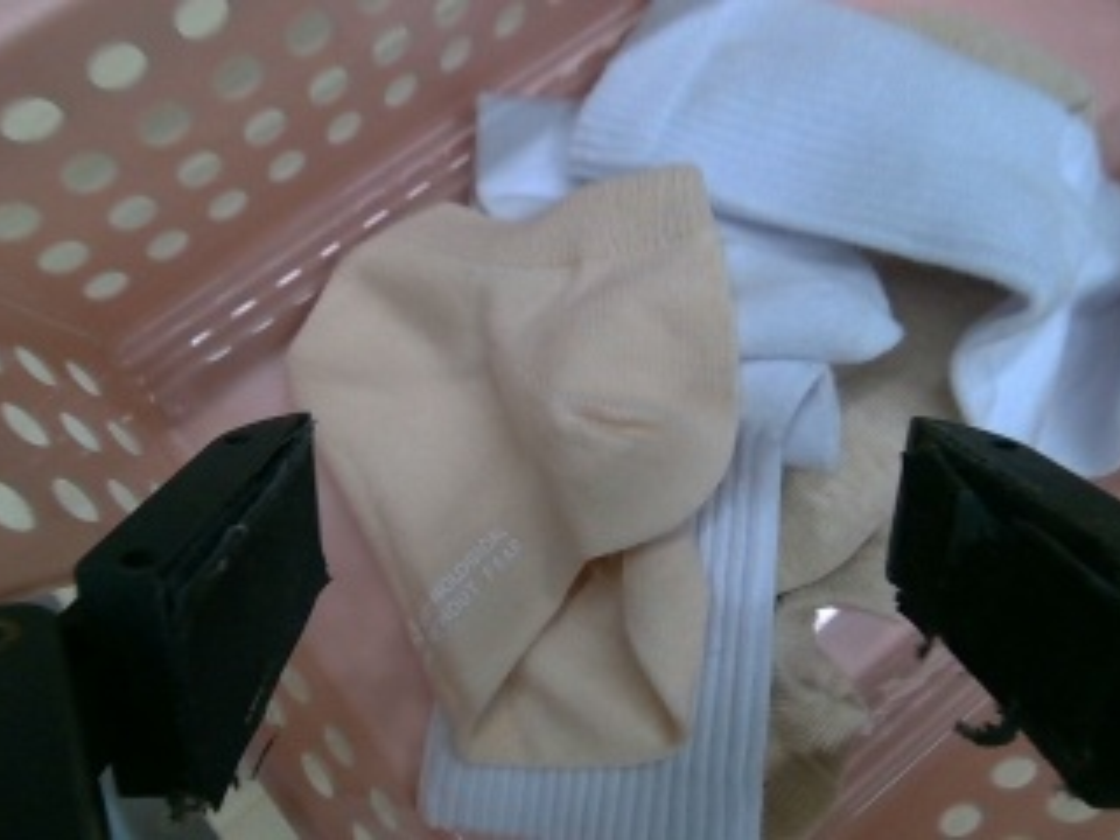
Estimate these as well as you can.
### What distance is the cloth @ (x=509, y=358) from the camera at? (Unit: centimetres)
About 14.8 cm

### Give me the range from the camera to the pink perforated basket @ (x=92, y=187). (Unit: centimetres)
About 13.3 cm

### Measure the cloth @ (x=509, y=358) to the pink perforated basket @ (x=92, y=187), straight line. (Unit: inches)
About 3.1 in

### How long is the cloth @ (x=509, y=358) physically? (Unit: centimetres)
About 11.4 cm

